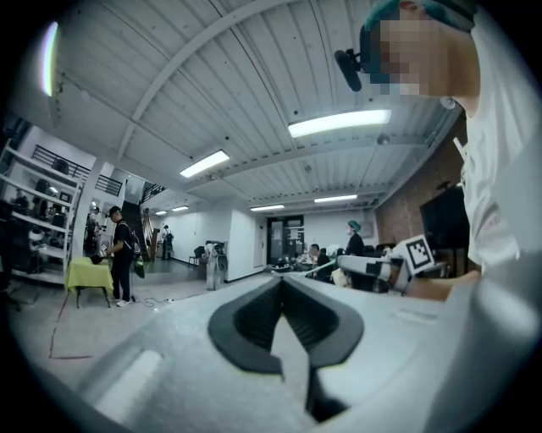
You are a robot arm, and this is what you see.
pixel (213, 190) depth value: 3.9 m
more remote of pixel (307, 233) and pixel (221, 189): pixel (307, 233)
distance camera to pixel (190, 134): 1.7 m
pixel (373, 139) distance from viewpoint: 1.7 m
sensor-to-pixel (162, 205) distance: 4.5 m
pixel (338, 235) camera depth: 5.0 m
